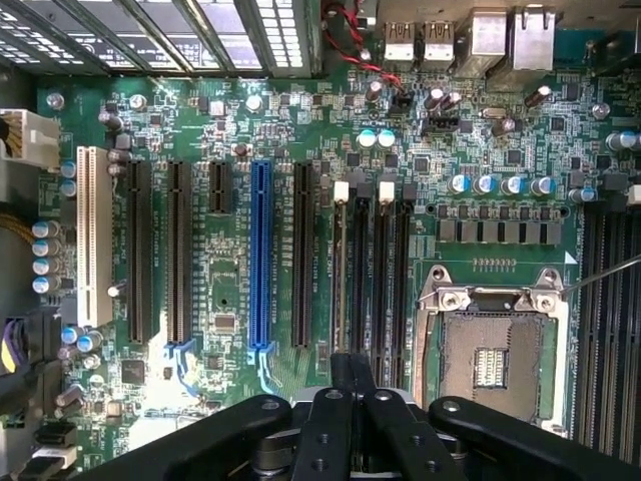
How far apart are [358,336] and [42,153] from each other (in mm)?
175

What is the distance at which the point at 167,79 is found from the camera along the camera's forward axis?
0.195 m

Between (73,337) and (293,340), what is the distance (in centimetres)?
10.9

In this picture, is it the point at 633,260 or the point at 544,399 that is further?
the point at 544,399

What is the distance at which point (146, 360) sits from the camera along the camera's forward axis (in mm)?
202

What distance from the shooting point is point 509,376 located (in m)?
0.197

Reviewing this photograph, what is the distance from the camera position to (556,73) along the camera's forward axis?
0.626 feet

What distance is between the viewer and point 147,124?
0.196 metres

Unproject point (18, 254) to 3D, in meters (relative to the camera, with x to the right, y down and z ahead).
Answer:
(-0.149, 0.004, 0.192)

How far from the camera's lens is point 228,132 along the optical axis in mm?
196

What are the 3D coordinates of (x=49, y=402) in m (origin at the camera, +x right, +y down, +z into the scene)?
(-0.133, 0.078, 0.192)

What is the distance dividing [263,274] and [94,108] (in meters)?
0.119

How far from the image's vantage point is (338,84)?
193 millimetres

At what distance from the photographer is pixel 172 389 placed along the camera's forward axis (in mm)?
203

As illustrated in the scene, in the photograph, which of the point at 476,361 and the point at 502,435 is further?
the point at 476,361

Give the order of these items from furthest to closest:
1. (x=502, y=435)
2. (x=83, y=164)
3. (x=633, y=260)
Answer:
(x=83, y=164), (x=633, y=260), (x=502, y=435)

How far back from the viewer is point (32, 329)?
18.2 cm

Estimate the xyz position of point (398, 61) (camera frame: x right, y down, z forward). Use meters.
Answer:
(0.036, -0.083, 0.178)

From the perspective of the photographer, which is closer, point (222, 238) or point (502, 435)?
point (502, 435)

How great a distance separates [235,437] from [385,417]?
0.036 meters

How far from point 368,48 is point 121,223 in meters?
0.148

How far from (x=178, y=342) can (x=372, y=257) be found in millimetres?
105

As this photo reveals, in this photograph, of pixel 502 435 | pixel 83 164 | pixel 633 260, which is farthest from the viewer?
pixel 83 164
